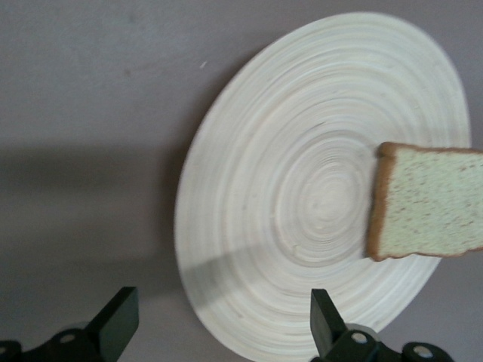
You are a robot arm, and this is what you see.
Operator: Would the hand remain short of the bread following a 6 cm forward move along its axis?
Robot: Yep.
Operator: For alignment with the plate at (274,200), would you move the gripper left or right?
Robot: right
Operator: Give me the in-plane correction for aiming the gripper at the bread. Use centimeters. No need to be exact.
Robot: right by 18, up by 2
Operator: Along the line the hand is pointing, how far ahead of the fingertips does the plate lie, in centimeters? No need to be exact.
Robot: 8
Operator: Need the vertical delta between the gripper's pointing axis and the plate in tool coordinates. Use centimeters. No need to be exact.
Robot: up by 4
